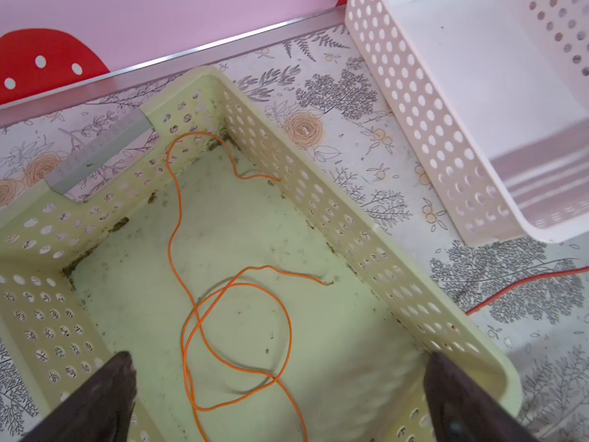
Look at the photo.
(1) I want a half-size crop that includes the white basket located at x=555, y=103. Which half do I discard, right or left?
Solution: left
(2) After mirroring the image left-to-right, is the white basket located at x=555, y=103 on the left or right side?
Solution: left
